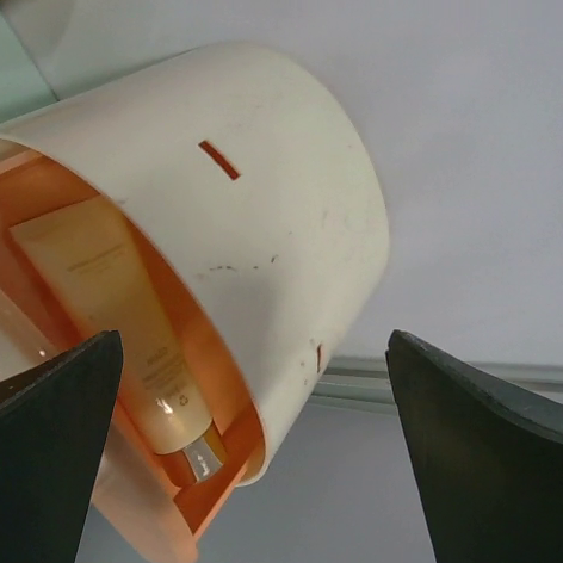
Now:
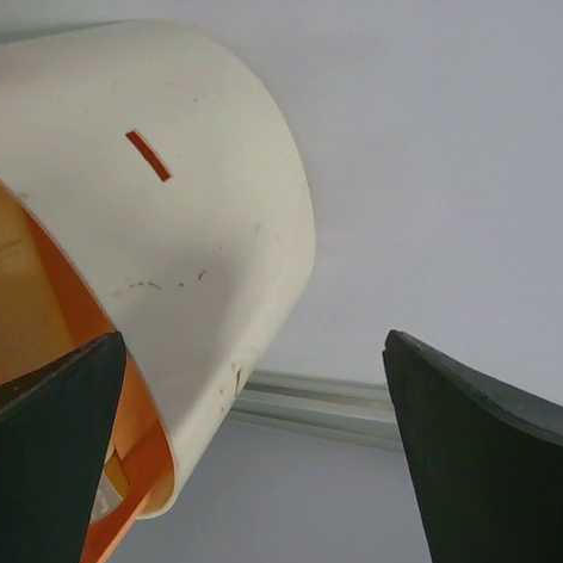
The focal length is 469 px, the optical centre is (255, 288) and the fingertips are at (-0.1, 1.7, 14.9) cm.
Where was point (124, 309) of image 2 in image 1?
[207, 290]
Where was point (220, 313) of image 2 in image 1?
[294, 292]
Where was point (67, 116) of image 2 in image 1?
[150, 135]
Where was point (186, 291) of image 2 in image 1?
[261, 273]
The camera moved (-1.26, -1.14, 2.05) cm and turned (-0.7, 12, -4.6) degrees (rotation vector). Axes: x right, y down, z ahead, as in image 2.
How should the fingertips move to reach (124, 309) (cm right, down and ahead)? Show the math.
Match in image 1: (207, 290)
Lens distortion: small
With the camera's turn undone = (207, 290) rotated by (0.7, -12, 4.6) degrees = (104, 276)
Disparity in y = 276 - 309 = -33 px
Pixels from centre = 276 - 288 = -12 px
Depth = (focal length × move down - pixels from centre × move ahead) / disparity = (469 × (-1.14) - (-12) × 2.05) / (-33) = (-534.66 - (-24.6)) / (-33) = -510.06 / (-33) = 15.5 cm
Right of the camera = (x - centre x) × depth / focal length = (124 - 255) × 15.5 / 469 = -4.3 cm
Down from the camera = (y - centre y) × depth / focal length = (309 - 288) × 15.5 / 469 = 0.7 cm
From the fingertips = (right, down, depth) - fingertips = (-4.3, 0.7, 15.5) - (-0.1, 1.7, 14.9) = (-4.2, -1.0, 0.6) cm
Between the fingers? maybe
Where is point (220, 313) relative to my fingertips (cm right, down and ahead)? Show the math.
Match in image 1: (294, 292)
Lens distortion: small
With the camera's turn undone = (294, 292) rotated by (0.7, -12, 4.6) degrees = (195, 285)
Disparity in y = 285 - 313 = -28 px
Pixels from centre = 285 - 288 = -3 px
Depth = (focal length × move down - pixels from centre × move ahead) / disparity = (469 × (-1.14) - (-3) × 2.05) / (-28) = (-534.66 - (-6.15)) / (-28) = -528.51 / (-28) = 18.9 cm
Right of the camera = (x - centre x) × depth / focal length = (220 - 255) × 18.9 / 469 = -1.4 cm
Down from the camera = (y - centre y) × depth / focal length = (313 - 288) × 18.9 / 469 = 1.0 cm
From the fingertips = (right, down, depth) - fingertips = (-1.4, 1.0, 18.9) - (-0.1, 1.7, 14.9) = (-1.3, -0.7, 4.0) cm
Between the fingers? no
